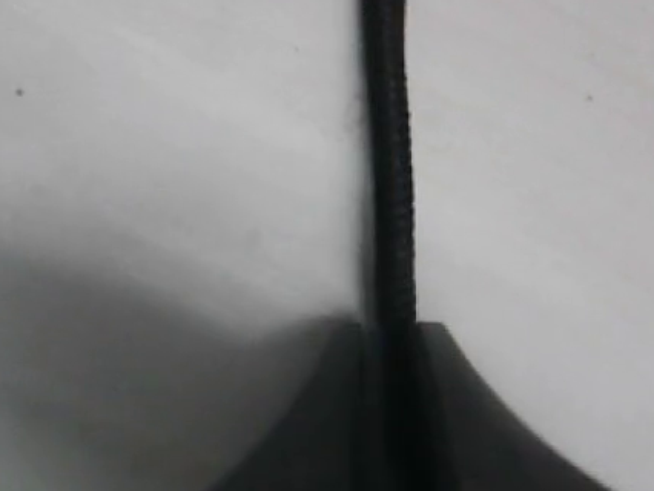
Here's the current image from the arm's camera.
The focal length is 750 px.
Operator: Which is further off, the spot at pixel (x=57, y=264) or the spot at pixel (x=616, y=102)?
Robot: The spot at pixel (x=616, y=102).
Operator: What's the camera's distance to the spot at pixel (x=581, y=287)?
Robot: 0.145 m.
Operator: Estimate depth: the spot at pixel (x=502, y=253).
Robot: 0.141 m.
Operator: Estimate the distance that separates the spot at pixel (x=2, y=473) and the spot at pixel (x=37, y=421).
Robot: 0.009 m.
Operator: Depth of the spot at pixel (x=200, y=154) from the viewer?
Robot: 0.129 m.
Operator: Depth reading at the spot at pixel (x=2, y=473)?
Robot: 0.122 m.
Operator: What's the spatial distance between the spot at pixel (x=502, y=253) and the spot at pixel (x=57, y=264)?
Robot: 0.077 m.
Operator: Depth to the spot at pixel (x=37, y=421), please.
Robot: 0.123 m.
